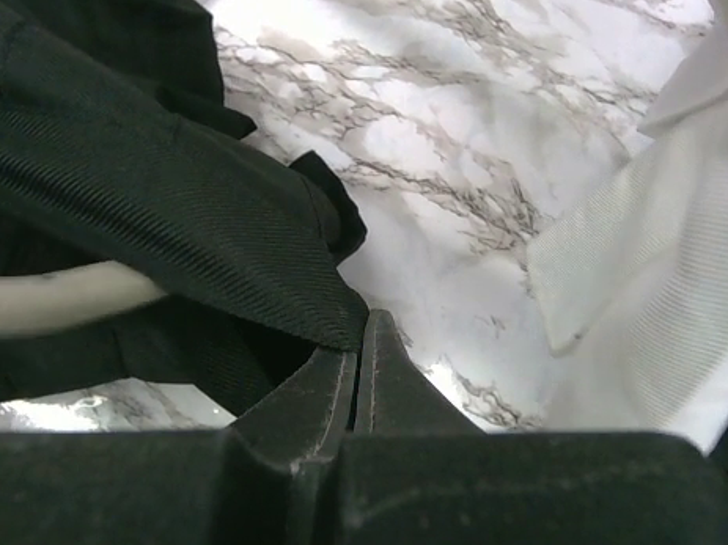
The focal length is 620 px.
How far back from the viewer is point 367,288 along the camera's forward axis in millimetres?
460

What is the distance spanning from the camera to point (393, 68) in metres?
0.496

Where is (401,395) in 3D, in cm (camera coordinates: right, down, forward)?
(0.6, 1.8, 9.2)

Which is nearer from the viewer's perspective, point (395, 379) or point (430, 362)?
point (395, 379)

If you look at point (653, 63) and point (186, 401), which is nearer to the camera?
point (186, 401)

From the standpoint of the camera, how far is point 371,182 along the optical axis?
47.6cm

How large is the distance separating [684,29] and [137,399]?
54.6 cm

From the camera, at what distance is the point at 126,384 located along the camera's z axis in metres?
0.434

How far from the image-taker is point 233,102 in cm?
47.9

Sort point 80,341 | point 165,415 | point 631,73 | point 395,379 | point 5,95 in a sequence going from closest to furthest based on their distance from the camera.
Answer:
1. point 395,379
2. point 5,95
3. point 80,341
4. point 165,415
5. point 631,73

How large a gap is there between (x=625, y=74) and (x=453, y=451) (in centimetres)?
55.7

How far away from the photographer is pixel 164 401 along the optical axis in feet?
1.421

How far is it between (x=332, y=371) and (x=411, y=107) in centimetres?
41.7

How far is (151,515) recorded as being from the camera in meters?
0.033

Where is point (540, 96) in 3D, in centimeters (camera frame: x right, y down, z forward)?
(14.7, -14.7, 50.2)

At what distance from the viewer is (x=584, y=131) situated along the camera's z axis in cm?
49.9

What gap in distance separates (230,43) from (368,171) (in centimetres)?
15.3

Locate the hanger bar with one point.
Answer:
[11,299]
